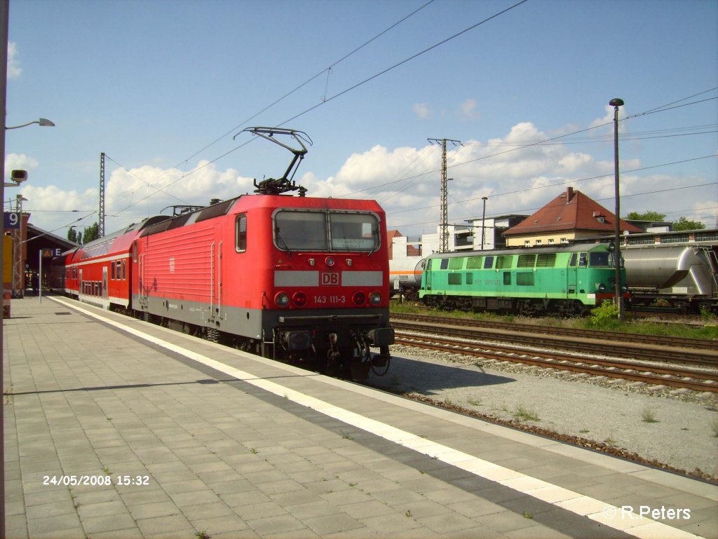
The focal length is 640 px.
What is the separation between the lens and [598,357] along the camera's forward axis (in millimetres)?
14539

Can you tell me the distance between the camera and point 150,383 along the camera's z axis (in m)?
8.73

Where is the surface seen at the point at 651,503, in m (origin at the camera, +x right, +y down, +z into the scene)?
(1.99, 1.60, 4.38)

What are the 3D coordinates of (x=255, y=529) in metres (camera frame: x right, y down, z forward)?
(-0.63, 1.58, 3.90)

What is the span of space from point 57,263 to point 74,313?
35.1 m

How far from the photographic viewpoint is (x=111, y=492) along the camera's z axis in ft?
14.8

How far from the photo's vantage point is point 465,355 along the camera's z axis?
15.4 m

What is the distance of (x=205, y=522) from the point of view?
157 inches

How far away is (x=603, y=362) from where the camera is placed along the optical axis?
13.4m

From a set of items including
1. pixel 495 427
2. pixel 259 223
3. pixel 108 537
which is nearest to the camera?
pixel 108 537

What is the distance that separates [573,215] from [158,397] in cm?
5945

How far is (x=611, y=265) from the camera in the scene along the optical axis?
24656 millimetres

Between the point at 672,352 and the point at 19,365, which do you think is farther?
the point at 672,352

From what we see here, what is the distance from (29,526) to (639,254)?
2925 centimetres

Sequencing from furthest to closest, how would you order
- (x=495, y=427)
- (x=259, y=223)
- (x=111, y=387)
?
(x=259, y=223) > (x=111, y=387) > (x=495, y=427)

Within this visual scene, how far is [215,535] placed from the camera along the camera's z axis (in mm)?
3822

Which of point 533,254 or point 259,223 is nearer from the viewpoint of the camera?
point 259,223

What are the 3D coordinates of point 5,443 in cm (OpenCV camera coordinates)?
(-323, 159, 585)

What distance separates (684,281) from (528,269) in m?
6.93

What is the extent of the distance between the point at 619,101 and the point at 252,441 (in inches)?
793

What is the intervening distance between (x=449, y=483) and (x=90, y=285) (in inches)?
1184

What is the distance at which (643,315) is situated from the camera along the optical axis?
2652 centimetres

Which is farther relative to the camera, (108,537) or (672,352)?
(672,352)
